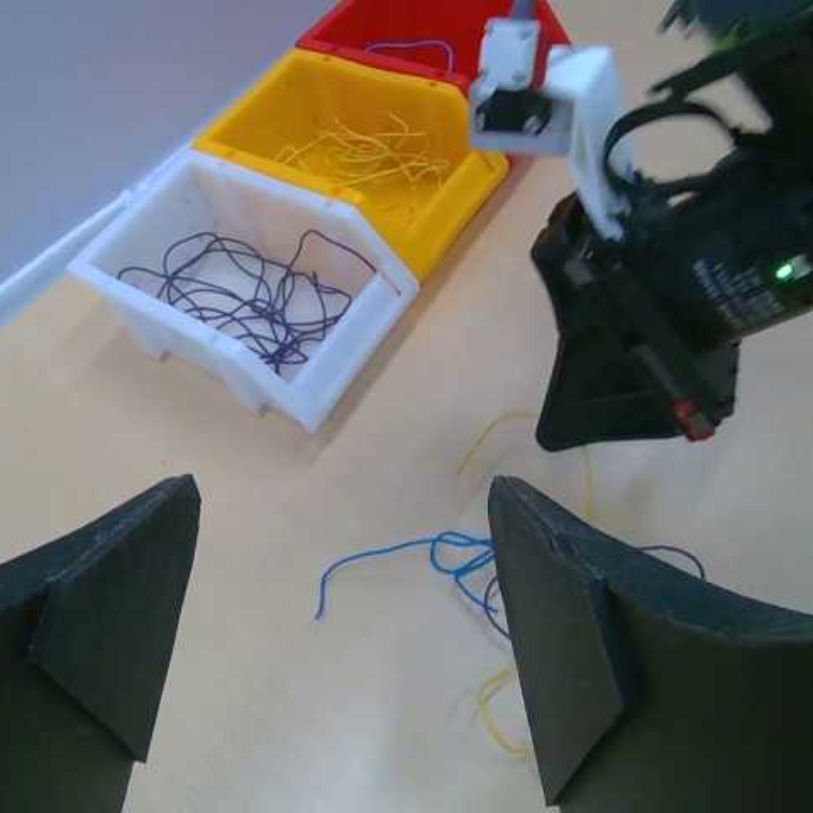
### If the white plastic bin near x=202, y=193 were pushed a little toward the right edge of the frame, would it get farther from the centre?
no

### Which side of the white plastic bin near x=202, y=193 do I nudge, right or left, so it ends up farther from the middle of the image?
right

